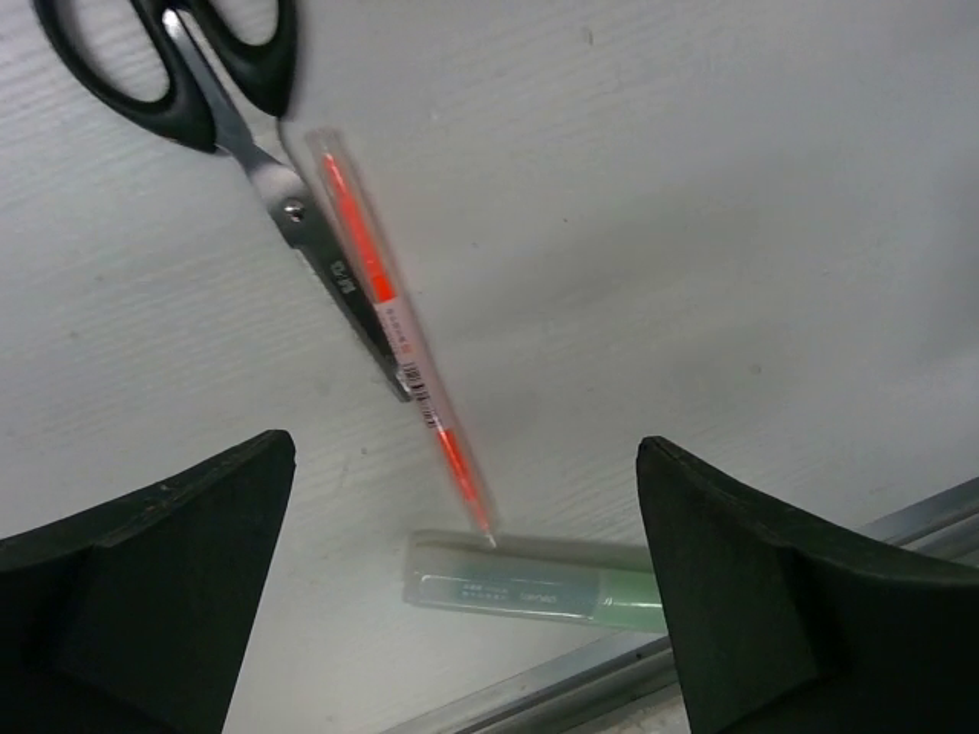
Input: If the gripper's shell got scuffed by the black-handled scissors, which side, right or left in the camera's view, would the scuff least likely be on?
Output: right
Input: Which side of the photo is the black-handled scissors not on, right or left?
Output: right
